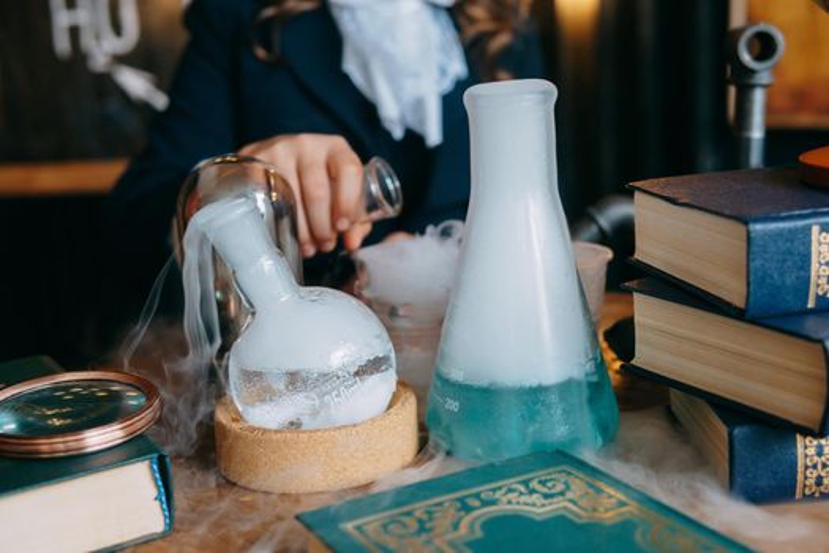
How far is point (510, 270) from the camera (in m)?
0.522
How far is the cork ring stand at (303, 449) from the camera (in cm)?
52.4
